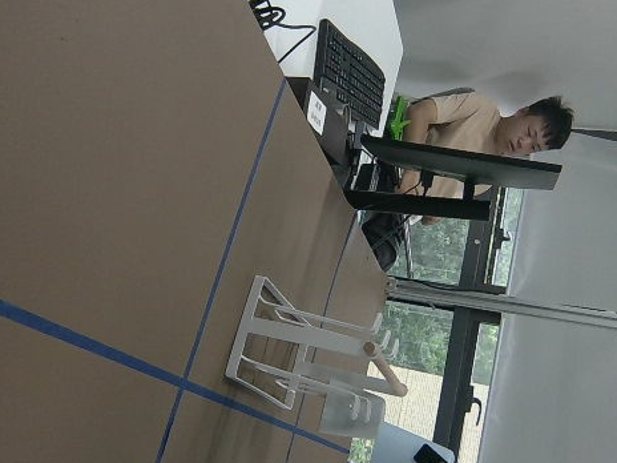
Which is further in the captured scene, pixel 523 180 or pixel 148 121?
pixel 523 180

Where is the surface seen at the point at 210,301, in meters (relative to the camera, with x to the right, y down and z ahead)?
(-0.109, 0.078, 0.687)

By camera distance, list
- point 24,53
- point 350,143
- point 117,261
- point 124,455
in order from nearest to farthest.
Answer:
point 24,53
point 117,261
point 124,455
point 350,143

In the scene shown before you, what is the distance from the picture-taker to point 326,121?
3.481 ft

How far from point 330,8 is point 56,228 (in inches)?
34.44

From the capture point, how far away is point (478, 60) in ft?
8.434

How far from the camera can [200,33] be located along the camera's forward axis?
0.599 metres

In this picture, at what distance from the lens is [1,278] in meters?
0.415

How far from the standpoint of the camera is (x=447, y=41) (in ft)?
8.234

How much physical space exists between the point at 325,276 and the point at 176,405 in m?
0.445

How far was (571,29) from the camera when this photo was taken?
2.275m

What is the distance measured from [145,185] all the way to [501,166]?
0.614 meters

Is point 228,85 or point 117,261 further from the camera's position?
point 228,85

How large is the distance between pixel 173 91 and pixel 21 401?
0.959ft

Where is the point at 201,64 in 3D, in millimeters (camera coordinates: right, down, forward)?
(-105, -165, 609)

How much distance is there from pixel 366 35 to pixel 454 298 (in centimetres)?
63.4

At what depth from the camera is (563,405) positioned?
2.420m

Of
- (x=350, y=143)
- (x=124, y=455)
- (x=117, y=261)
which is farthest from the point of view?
(x=350, y=143)

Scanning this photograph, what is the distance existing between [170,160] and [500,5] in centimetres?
201.8

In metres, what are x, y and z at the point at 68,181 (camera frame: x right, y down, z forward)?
(-0.179, -0.037, 0.460)

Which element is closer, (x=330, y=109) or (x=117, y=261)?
(x=117, y=261)

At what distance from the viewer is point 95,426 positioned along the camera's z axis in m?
0.526

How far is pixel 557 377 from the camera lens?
2463mm
